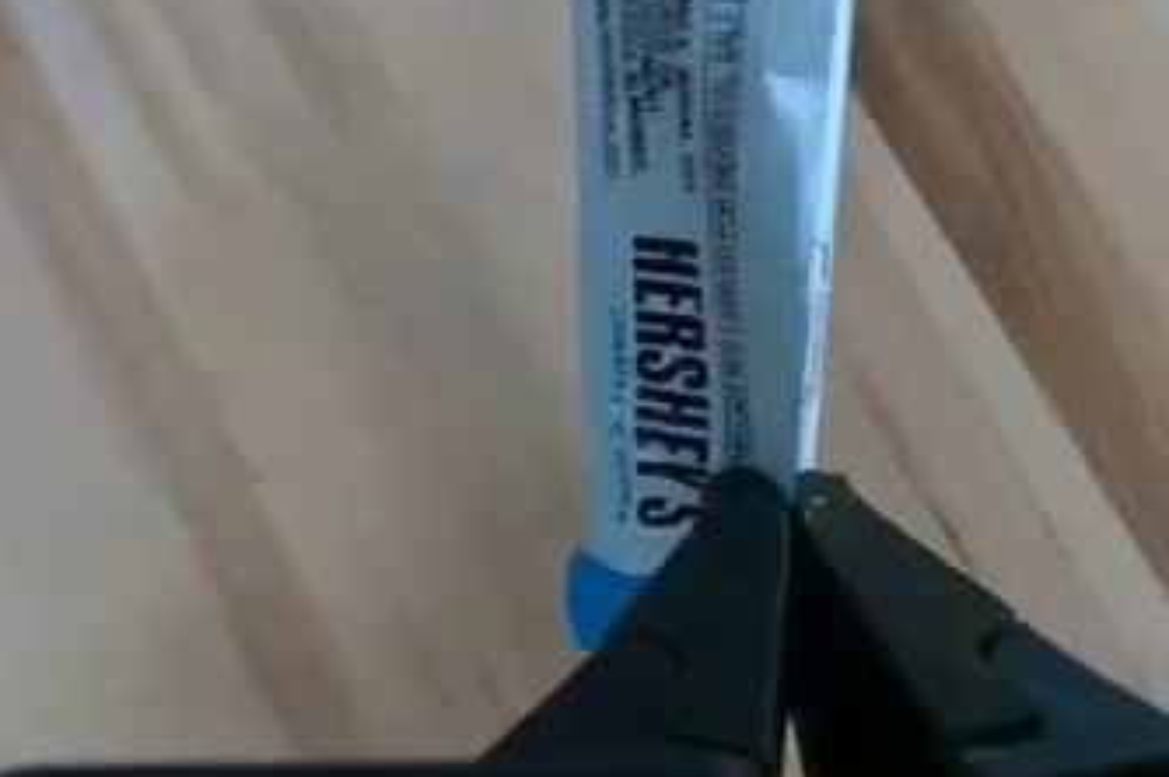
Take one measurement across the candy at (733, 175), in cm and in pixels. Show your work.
Real span ≈ 2.5 cm
Opposite edges: (579, 175), (841, 175)
Span in pixels = 841 - 579 = 262 px
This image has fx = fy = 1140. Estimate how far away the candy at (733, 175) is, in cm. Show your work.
Distance from the camera = focal length · real span / span in pixels = 1140 · 2.5 / 262 = 10.9 cm
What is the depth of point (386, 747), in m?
0.134
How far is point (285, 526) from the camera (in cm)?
13.7
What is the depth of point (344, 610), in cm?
13.6
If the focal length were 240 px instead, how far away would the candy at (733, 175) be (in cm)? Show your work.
Distance from the camera = focal length · real span / span in pixels = 240 · 2.5 / 262 = 2.3 cm
